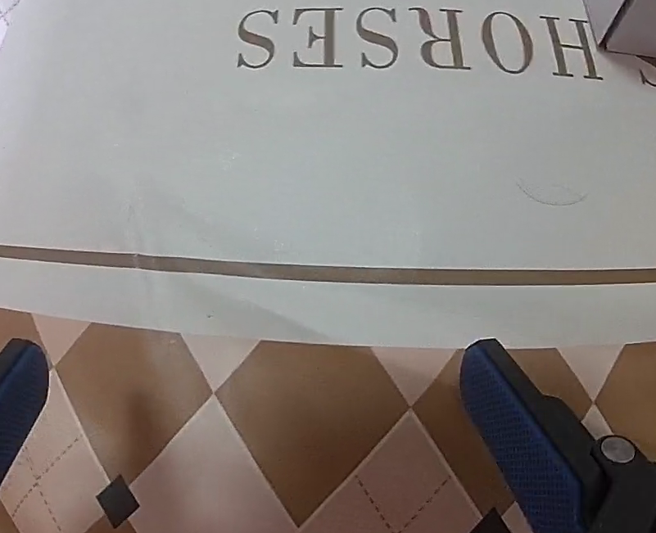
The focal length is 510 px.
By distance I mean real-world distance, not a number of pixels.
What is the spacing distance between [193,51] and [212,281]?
8.9 cm

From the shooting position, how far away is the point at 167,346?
0.507 ft

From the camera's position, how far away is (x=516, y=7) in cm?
17.0

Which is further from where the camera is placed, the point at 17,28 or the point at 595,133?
the point at 17,28

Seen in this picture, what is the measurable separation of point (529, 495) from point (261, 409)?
8.8 cm

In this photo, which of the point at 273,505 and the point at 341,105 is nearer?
the point at 273,505

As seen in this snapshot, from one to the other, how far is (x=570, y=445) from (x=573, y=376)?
7.5cm

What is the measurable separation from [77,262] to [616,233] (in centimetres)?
18.7

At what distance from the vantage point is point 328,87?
168 millimetres

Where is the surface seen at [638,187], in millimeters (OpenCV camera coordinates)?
(113, -24, 154)

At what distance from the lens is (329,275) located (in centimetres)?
15.6

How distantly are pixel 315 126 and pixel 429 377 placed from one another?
9.0 centimetres

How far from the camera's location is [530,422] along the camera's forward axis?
88mm

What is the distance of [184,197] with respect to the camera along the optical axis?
16.4 centimetres

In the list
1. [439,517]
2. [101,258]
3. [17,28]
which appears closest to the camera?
[439,517]

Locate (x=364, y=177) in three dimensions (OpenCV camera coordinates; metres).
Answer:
(0.012, -0.029, 0.161)

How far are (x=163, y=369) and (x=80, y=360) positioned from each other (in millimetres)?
31

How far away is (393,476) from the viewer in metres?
0.144

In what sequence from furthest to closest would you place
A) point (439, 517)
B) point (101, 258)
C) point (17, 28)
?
point (17, 28), point (101, 258), point (439, 517)

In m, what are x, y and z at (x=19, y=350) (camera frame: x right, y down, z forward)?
(-0.066, 0.021, 0.095)

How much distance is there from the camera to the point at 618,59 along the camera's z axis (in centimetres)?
16.3

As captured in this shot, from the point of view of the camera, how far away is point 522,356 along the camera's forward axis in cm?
14.8

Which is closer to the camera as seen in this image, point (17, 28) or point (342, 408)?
point (342, 408)
